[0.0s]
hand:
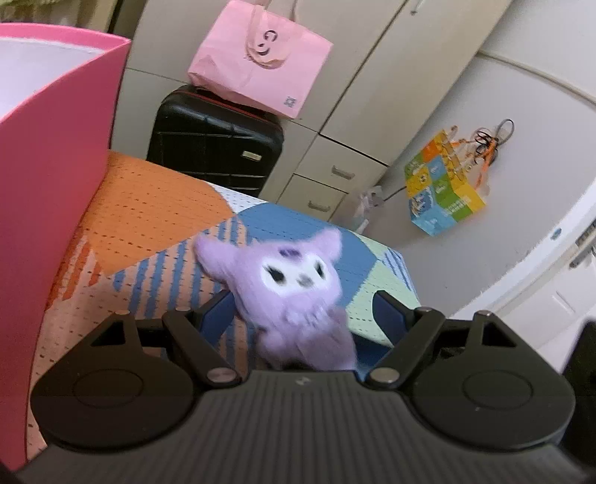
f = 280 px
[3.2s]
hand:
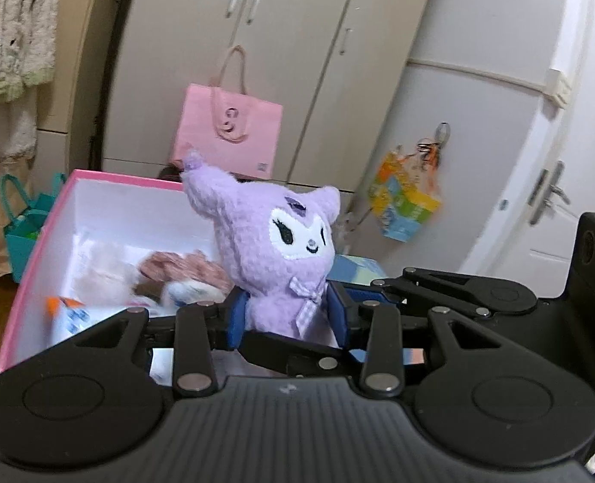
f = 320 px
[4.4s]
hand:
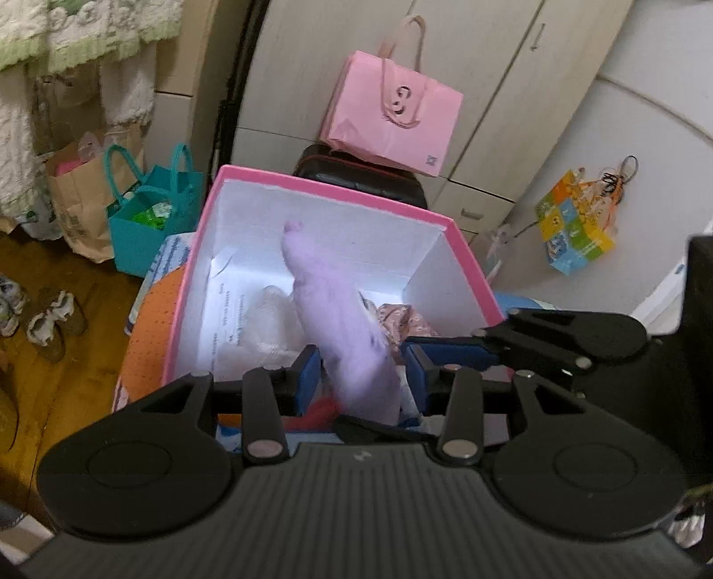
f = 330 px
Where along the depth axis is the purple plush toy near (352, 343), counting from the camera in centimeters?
14.2

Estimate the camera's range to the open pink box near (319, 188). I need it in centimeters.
25.1

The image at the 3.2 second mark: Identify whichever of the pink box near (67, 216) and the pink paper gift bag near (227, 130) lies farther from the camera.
pink paper gift bag

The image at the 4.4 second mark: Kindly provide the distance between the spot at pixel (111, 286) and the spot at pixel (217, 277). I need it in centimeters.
93.5

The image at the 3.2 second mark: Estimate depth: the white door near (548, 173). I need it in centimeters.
73.4

